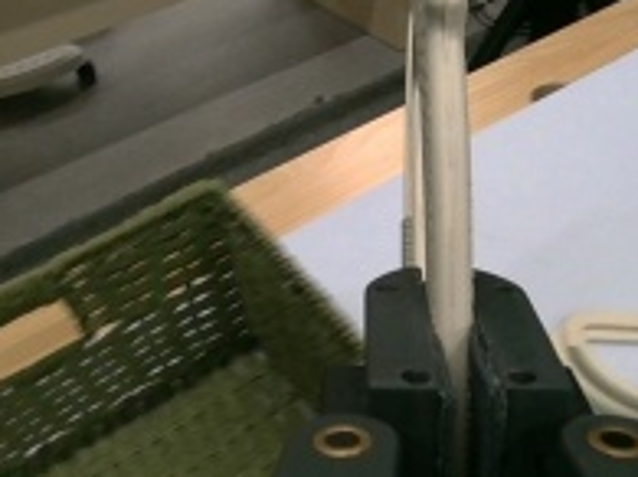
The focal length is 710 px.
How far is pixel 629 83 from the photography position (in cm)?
60.6

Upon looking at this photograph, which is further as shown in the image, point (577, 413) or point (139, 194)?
point (139, 194)

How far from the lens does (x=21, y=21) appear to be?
1.364m

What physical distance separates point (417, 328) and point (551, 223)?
1.398ft

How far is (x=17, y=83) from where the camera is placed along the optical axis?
5.825 ft

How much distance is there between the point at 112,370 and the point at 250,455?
8.7 cm

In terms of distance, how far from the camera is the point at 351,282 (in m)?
0.468

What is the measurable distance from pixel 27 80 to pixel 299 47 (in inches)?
26.99

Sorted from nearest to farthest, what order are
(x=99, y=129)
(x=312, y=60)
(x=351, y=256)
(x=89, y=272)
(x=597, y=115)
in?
1. (x=89, y=272)
2. (x=351, y=256)
3. (x=597, y=115)
4. (x=99, y=129)
5. (x=312, y=60)

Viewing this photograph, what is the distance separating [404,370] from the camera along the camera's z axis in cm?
8.0

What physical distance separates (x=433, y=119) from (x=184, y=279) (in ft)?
0.998

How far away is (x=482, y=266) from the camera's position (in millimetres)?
465

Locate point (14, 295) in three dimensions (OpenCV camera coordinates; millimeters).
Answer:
(-137, 27, 329)

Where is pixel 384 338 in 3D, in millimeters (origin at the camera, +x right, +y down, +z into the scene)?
(8, 13, 88)

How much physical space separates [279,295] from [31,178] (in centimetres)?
145.0

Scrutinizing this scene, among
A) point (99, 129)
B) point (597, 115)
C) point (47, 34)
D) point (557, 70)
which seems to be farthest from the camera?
point (99, 129)

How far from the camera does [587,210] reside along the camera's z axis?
49.5 centimetres

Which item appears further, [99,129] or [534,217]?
[99,129]

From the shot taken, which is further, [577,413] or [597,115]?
[597,115]

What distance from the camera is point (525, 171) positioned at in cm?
53.3

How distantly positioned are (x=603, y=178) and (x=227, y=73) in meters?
1.497

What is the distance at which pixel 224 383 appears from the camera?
16.15 inches

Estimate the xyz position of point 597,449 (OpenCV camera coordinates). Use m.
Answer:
(0.028, 0.021, 0.069)
